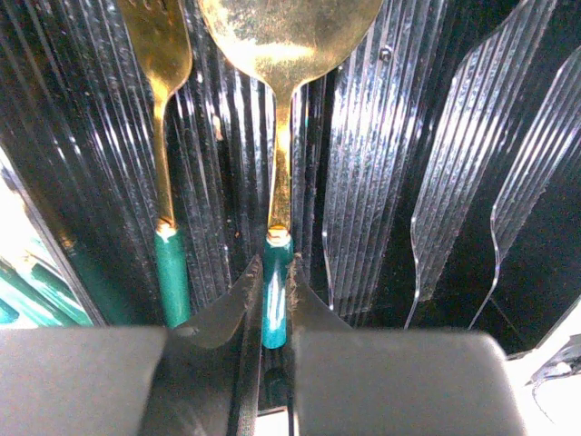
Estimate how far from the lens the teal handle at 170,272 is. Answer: 0.149 metres.
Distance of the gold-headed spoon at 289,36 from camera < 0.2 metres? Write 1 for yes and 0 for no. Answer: 1
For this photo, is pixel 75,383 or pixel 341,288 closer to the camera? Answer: Pixel 75,383.
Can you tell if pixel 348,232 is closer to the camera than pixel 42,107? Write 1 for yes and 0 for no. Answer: 0
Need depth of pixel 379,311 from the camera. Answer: 0.223 metres.
